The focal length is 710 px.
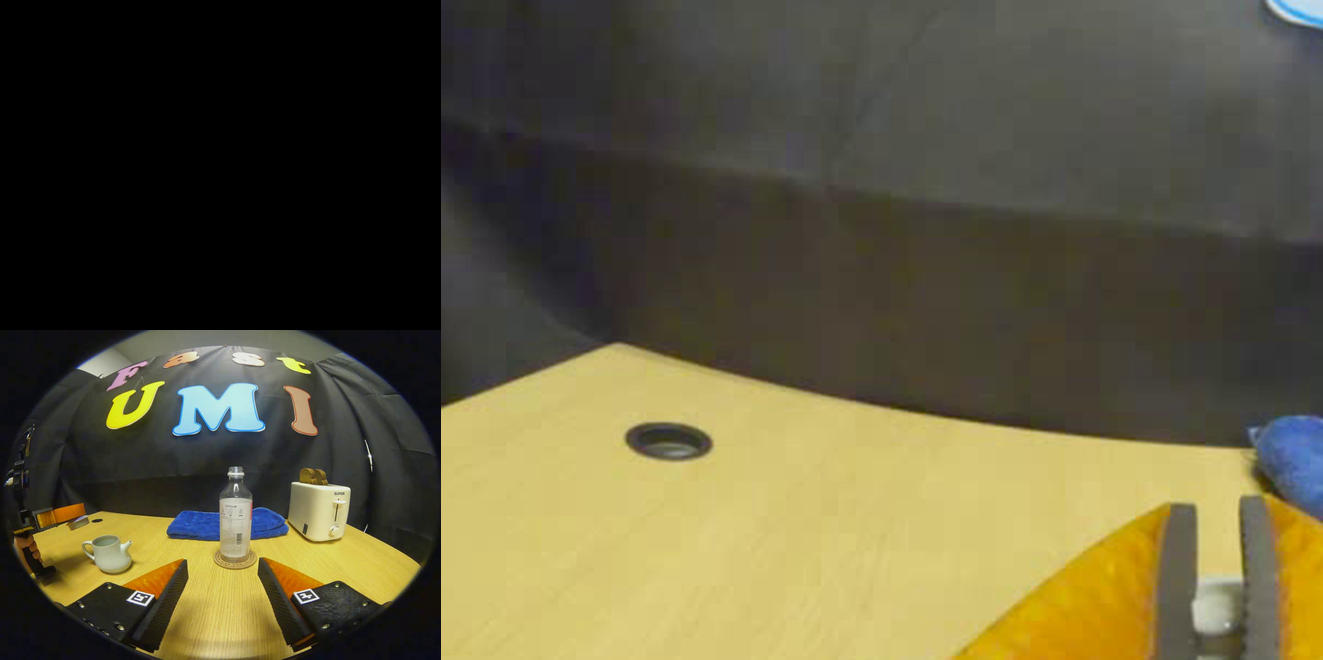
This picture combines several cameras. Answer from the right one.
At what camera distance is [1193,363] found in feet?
1.609

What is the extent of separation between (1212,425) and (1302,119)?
0.287 metres

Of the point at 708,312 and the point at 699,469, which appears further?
the point at 708,312

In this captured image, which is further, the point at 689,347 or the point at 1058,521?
the point at 689,347

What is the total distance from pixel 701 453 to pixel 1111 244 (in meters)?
0.333

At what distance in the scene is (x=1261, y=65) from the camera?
0.420 meters

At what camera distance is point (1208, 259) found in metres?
0.464

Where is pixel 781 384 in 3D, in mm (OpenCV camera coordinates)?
(-88, 53, 587)

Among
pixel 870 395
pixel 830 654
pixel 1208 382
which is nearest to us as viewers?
pixel 830 654

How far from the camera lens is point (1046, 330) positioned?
510mm

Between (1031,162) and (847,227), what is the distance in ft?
0.486

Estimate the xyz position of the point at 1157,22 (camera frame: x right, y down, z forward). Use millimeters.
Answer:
(189, -257, 434)

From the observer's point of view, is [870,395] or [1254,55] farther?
[870,395]

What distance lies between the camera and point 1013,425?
1.783 ft

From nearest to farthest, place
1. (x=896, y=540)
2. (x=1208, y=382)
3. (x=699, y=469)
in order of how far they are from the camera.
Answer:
1. (x=896, y=540)
2. (x=699, y=469)
3. (x=1208, y=382)

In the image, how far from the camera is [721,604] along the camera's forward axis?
0.951ft

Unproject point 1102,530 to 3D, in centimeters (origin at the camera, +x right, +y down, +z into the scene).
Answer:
(11.7, 13.6, 38.1)

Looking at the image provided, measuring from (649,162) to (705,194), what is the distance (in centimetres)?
6.1

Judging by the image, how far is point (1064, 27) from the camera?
17.79 inches

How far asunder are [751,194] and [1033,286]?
0.230 metres

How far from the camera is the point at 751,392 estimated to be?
1.849 ft

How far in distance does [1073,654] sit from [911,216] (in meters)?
0.443

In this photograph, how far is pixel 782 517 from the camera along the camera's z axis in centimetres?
37.8
